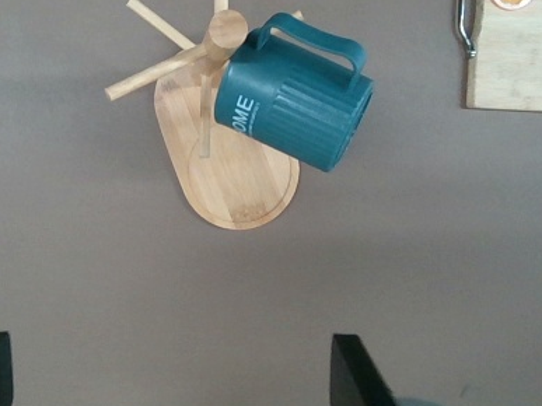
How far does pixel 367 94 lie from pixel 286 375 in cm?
40.9

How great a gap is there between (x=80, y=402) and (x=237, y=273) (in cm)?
23.8

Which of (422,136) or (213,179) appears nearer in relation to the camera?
(213,179)

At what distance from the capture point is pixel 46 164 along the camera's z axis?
0.587m

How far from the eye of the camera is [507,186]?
0.700 m

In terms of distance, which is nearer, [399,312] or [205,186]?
[205,186]

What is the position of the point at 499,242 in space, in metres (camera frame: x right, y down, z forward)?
(0.277, 0.047, 0.707)

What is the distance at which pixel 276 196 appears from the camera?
636 millimetres

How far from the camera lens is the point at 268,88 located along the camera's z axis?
0.375 metres

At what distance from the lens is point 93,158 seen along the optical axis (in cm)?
59.7

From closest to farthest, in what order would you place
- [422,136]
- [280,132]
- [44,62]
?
[280,132]
[44,62]
[422,136]

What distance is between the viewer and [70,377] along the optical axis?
2.049 ft

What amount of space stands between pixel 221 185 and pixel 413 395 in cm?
35.5

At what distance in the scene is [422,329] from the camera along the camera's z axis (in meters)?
0.702

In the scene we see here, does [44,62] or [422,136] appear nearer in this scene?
[44,62]

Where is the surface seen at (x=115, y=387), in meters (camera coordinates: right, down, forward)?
(-0.183, 0.216, 0.637)

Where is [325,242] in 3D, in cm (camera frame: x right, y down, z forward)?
(6.3, 4.6, 66.4)

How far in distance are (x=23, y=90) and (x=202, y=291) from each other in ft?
1.014

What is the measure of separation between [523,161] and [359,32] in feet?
0.847

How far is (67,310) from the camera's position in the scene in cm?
61.3

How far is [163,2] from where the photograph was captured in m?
0.590

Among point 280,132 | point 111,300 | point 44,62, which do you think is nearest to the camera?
point 280,132

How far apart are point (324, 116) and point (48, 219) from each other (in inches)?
14.63
